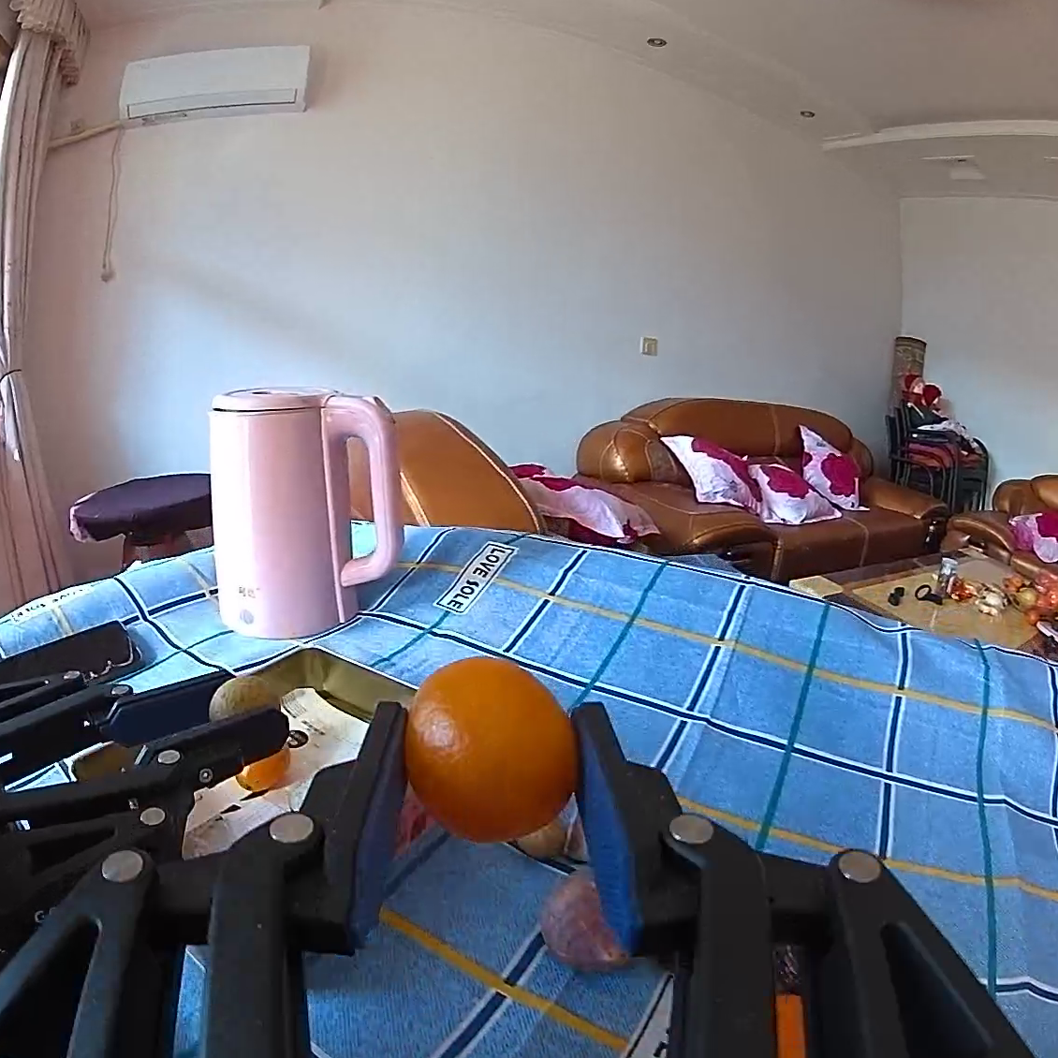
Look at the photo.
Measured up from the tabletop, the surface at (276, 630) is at 0.0 cm.
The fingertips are 15.9 cm off the tabletop.
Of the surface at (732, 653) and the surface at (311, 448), the surface at (311, 448) is higher.
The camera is 24.1 cm above the tabletop.
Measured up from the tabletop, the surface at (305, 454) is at 15.4 cm.
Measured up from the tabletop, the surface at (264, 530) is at 9.2 cm.
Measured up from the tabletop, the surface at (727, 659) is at 2.1 cm.
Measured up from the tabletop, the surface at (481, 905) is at 0.0 cm.
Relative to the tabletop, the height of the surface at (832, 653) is 3.4 cm.
